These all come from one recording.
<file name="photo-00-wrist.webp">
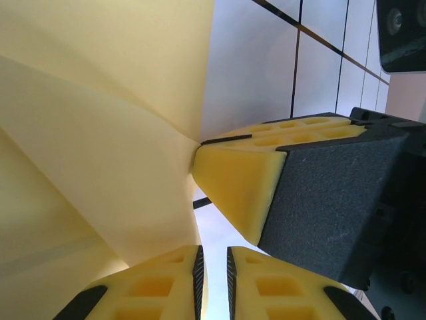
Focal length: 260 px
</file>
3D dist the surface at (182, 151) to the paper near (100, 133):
3.6 cm
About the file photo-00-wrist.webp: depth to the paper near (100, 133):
8.3 cm
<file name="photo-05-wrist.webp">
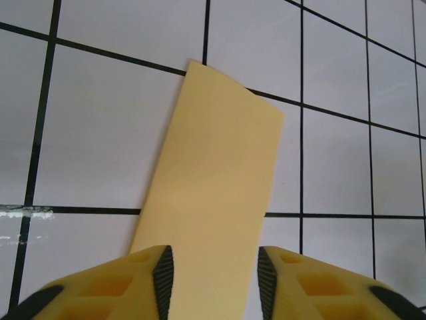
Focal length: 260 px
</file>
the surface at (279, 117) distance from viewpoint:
22.9 cm
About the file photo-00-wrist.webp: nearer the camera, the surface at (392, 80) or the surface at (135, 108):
the surface at (135, 108)
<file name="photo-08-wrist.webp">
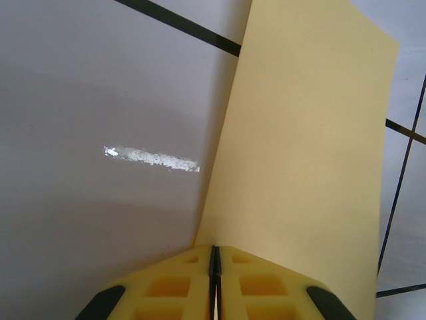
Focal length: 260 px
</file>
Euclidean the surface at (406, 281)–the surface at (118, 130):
21.3 cm
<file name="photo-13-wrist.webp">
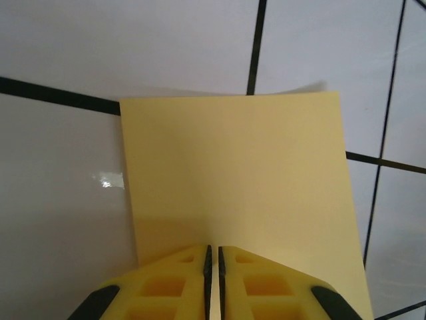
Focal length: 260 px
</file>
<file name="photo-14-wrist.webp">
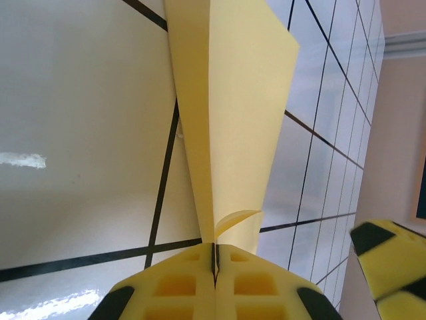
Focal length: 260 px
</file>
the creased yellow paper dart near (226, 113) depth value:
14.7 cm
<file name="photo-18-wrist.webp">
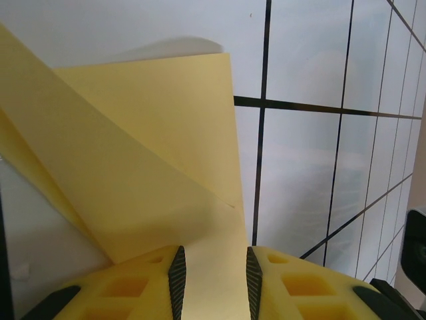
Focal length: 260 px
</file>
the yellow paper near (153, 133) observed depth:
8.3 cm
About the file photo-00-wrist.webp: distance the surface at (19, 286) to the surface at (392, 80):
62.4 cm
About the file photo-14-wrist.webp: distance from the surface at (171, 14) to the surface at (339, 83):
29.9 cm
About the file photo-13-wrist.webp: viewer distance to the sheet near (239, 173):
9.7 cm
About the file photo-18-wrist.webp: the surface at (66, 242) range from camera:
6.9 cm
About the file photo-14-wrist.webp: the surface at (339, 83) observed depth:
34.4 cm
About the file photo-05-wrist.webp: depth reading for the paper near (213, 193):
19.3 cm
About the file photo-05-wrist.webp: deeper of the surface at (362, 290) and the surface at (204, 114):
the surface at (204, 114)
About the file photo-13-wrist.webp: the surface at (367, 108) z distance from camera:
14.1 cm
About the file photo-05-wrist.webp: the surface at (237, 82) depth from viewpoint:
21.3 cm
